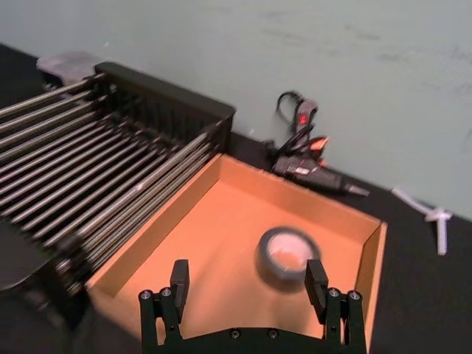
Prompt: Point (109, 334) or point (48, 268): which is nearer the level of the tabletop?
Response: point (109, 334)

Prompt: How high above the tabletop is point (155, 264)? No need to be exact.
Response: about 0 mm

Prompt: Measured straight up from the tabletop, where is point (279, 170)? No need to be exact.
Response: about 20 mm

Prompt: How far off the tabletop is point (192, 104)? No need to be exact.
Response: about 89 mm

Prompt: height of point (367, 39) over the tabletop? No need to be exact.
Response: about 176 mm

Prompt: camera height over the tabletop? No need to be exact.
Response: about 250 mm

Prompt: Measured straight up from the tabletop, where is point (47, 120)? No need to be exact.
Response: about 46 mm

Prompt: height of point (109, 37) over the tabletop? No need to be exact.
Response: about 87 mm

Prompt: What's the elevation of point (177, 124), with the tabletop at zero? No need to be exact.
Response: about 51 mm

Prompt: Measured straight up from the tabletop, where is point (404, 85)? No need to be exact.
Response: about 140 mm

